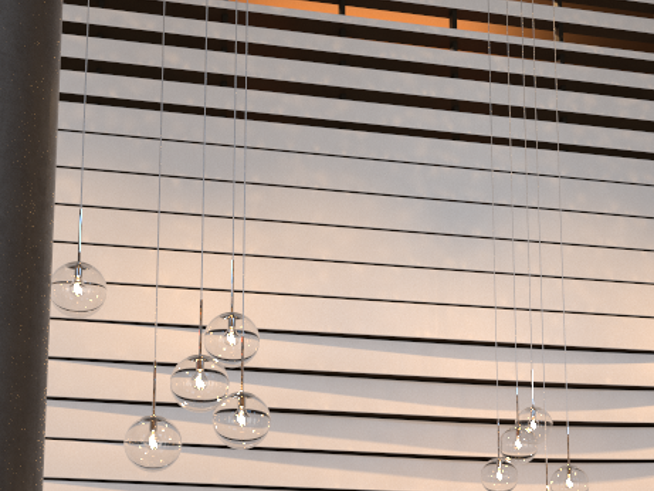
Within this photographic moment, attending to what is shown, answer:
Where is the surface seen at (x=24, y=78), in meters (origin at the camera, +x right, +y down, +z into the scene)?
(-0.53, -0.29, 2.34)

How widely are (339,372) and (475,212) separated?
3.56 ft

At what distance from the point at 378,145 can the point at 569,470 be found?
1.98m

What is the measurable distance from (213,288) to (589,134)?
2158 mm

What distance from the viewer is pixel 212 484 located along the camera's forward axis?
5865mm

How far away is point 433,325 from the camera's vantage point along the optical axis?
20.0 feet

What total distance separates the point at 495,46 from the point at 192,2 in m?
1.58

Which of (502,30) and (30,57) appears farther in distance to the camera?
(502,30)

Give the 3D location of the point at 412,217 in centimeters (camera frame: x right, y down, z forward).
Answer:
(42, -13, 626)

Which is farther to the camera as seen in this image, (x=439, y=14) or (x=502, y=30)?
(x=502, y=30)

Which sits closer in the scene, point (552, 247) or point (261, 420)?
point (261, 420)

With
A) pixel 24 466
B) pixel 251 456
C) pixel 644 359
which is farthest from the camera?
pixel 644 359

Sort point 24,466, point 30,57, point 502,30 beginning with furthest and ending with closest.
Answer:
point 502,30 > point 30,57 > point 24,466

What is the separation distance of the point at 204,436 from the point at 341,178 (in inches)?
56.4

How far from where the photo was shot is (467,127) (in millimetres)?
6472

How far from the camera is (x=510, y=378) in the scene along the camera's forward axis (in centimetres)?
616

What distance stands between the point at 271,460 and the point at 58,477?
3.23 feet

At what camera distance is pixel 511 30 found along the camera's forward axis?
9240mm

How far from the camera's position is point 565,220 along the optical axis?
21.1ft

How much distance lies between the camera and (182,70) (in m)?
6.28

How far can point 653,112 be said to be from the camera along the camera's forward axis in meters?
6.72

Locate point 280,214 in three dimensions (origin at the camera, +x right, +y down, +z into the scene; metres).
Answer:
(-0.22, -0.14, 6.13)

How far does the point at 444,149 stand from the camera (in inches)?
252
